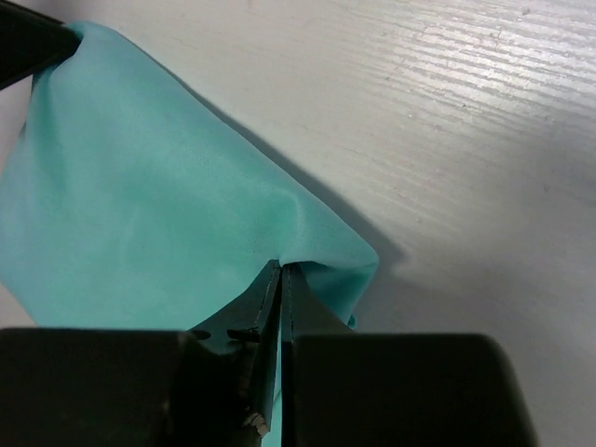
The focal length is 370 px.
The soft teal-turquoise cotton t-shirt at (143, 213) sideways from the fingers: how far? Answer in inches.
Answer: 3.3 in to the left
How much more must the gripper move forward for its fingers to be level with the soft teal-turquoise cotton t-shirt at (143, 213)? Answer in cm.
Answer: 5.8 cm
